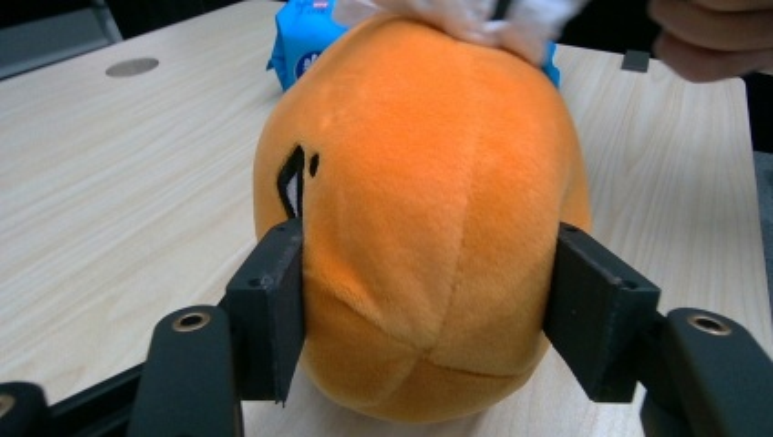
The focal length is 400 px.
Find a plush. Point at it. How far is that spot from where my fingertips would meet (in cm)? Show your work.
Where the fingertips would meet: at (420, 245), depth ≈ 11.4 cm
Plush: at (420, 155), depth ≈ 7.4 cm
Ahead = object depth - fingertip depth = 7.4 - 11.4 = -4.0 cm
Right of the fingertips ≈ -0.3 cm
Down from the fingertips ≈ -1.9 cm
Total distance = √(ahead² + right² + down²) = √((-4.0)² + (-0.3)² + (-1.9)²) = 4.4 cm
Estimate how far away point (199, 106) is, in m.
0.327
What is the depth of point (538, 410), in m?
0.143
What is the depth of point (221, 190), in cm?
24.3
